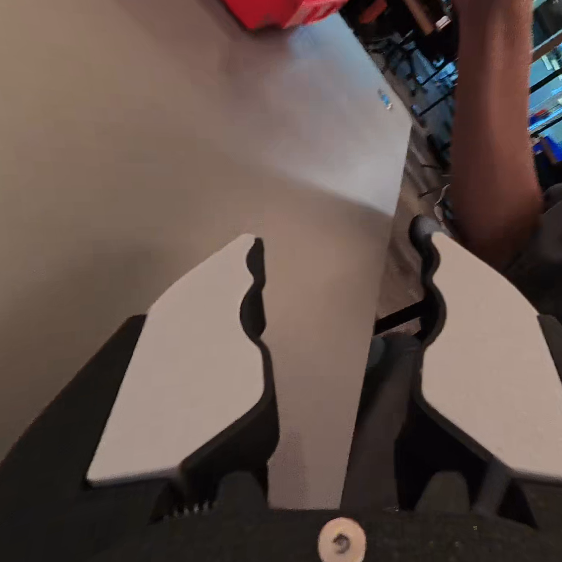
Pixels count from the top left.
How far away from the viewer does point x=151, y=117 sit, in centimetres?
21.8 cm
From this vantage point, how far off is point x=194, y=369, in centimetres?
8.2 cm
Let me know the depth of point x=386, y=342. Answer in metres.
0.376 m
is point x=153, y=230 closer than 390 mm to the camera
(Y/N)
Y
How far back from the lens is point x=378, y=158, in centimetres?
43.3 cm
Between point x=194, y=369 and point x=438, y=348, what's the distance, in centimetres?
4.9 cm
